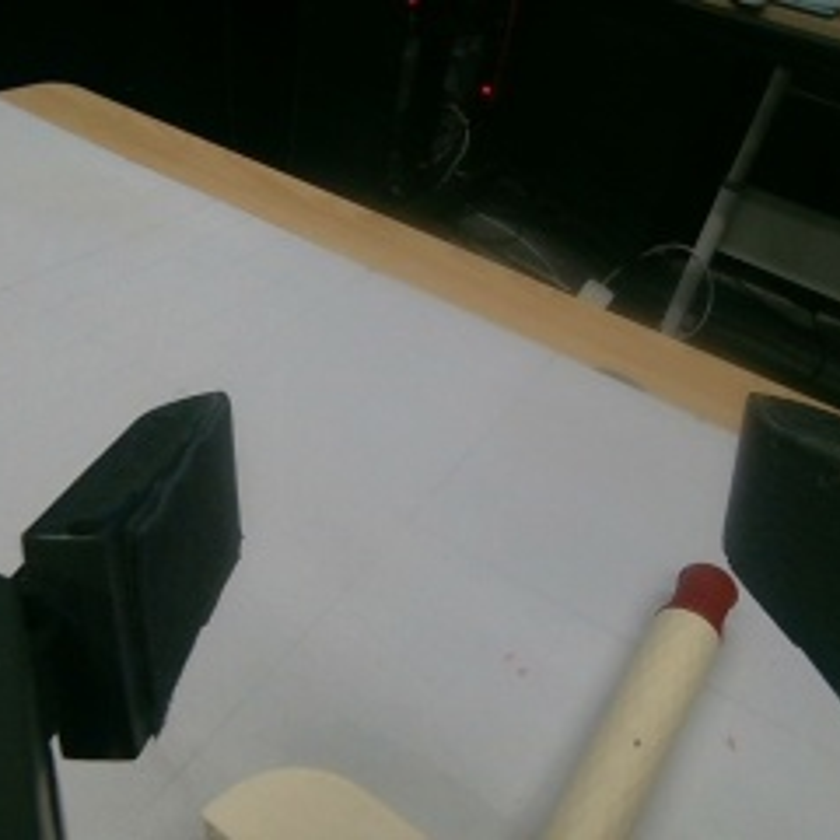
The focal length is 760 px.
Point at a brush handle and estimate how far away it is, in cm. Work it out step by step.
Position in the image: (600, 803)
Endpoints: (618, 694), (680, 726)
Size in pixels = √((680 − 618)² + (726 − 694)²) = 70 px
True size ≈ 2.1 cm
Distance from the camera = focal length × true size ÷ size in pixels = 760 × 2.1 ÷ 70 = 22.8 cm
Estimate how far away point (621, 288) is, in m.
1.800
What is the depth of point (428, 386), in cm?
36.9
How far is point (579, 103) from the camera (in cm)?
175.7
